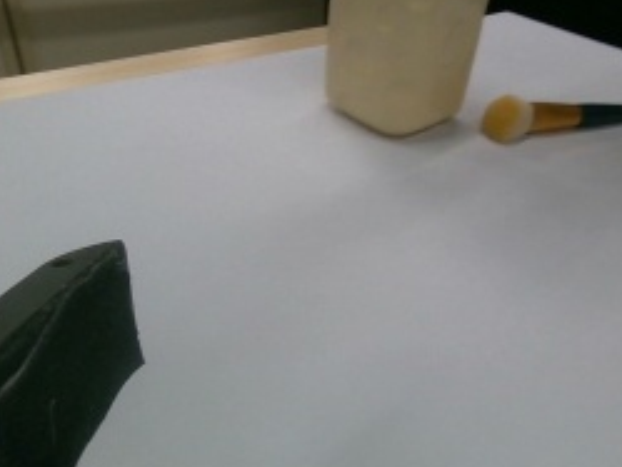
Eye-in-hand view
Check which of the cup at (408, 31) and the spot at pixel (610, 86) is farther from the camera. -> The spot at pixel (610, 86)
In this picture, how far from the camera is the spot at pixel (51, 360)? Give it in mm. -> 71 millimeters
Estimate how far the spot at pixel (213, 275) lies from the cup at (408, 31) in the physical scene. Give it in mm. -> 182 millimeters
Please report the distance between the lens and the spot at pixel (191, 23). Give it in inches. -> 63.3 inches
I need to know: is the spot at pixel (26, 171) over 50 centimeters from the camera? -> Nope
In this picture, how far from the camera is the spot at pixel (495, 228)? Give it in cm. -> 28.7 centimeters
